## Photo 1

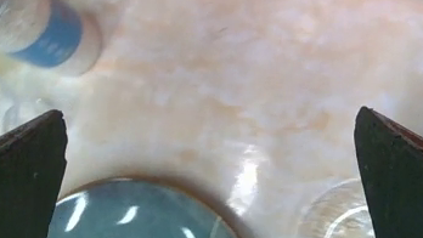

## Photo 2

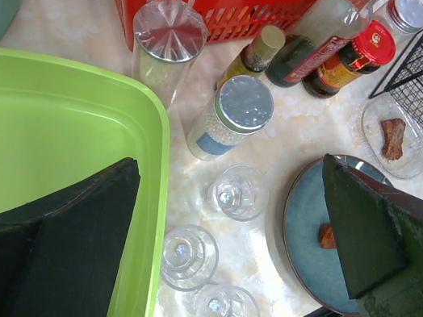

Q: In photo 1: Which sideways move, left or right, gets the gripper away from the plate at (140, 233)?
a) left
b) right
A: b
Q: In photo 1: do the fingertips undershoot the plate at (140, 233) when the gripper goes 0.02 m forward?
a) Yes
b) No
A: a
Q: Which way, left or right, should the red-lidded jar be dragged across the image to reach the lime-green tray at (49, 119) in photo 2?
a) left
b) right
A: a
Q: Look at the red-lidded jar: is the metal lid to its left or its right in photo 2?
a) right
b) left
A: b
